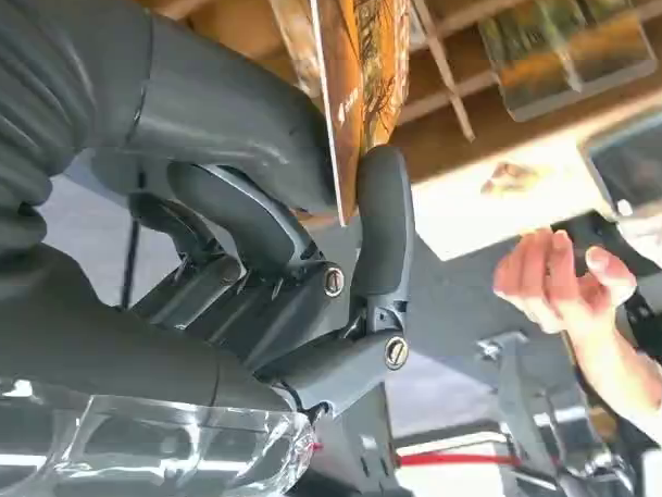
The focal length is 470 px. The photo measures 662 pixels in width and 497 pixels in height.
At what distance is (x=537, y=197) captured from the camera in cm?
48.9

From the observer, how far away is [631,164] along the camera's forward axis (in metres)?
0.430

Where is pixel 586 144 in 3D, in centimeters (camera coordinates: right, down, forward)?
(23.5, -9.6, 41.4)

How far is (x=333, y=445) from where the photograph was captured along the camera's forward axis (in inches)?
44.68

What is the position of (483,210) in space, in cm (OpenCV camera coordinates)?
(16.6, -4.1, 50.1)

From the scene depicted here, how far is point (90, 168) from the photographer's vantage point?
1356mm

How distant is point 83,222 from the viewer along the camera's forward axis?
5.307ft

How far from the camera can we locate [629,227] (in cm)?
81.5

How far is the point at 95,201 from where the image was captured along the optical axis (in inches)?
60.35

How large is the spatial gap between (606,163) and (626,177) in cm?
4.1

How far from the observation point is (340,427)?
1.167 meters

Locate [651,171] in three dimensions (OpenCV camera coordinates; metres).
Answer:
(0.319, -0.077, 0.442)

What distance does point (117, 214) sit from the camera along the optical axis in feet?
5.259
